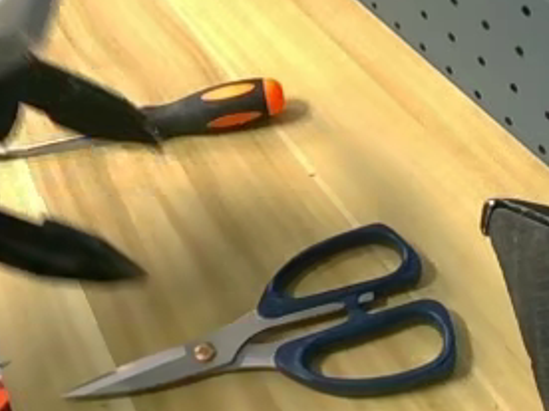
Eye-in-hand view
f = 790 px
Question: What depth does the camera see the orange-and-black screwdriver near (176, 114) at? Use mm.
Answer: approx. 449 millimeters

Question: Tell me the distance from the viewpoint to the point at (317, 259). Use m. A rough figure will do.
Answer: approx. 0.40 meters

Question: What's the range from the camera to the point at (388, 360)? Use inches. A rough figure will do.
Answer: approx. 14 inches

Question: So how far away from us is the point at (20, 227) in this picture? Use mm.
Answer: approx. 289 millimeters

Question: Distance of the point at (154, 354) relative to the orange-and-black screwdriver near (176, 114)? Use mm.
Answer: approx. 147 millimeters

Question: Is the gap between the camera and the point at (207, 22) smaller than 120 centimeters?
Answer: yes

